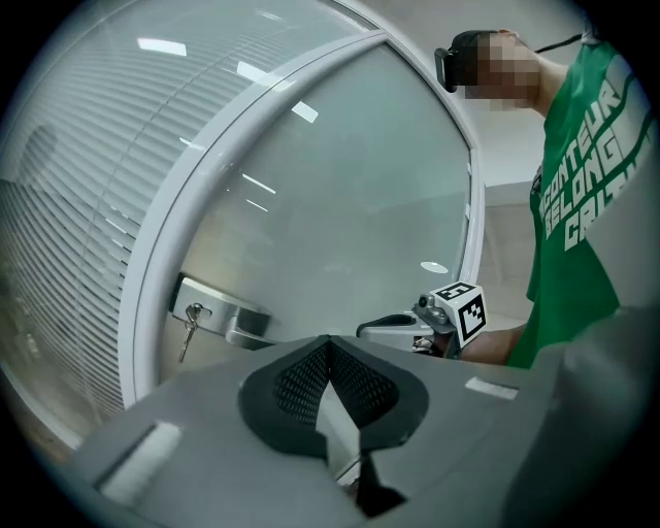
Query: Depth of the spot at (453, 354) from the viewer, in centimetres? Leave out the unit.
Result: 17
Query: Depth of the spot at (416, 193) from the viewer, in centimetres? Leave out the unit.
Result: 42
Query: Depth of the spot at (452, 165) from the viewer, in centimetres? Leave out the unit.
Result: 55
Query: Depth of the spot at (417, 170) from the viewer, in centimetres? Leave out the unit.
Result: 42
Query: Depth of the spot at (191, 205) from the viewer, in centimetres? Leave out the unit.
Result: 17
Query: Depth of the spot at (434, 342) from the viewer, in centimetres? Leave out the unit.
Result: 19
